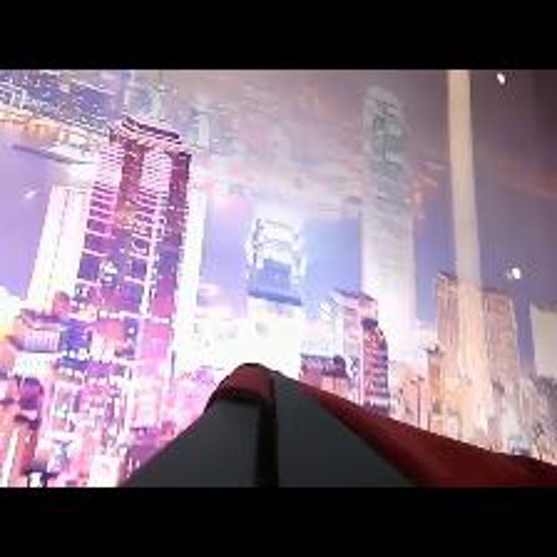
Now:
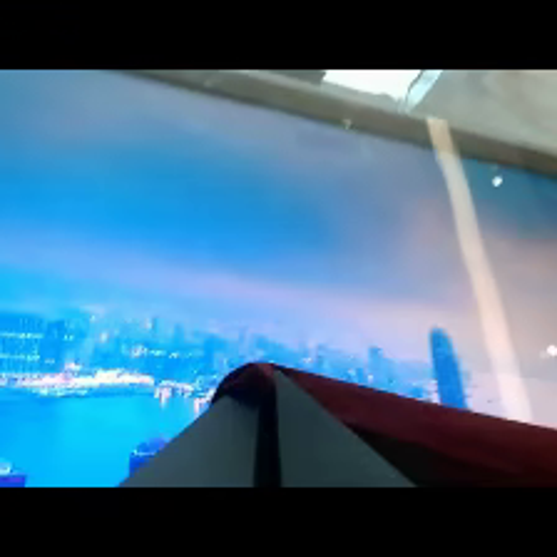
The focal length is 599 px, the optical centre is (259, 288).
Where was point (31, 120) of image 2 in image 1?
out of view
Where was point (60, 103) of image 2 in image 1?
out of view
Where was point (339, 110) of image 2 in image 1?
out of view
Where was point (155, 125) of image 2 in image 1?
out of view
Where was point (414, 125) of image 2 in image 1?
out of view
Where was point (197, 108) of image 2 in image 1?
out of view
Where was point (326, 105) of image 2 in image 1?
out of view
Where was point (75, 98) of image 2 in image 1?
out of view
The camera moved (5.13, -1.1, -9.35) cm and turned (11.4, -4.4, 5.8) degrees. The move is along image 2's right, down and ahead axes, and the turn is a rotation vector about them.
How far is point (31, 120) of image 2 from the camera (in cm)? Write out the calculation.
Match in image 1: out of view, so can't triangulate
Estimated depth ≈ 69.1 cm
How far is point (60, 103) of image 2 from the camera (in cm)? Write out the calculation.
Match in image 1: out of view, so can't triangulate
Estimated depth ≈ 71.8 cm
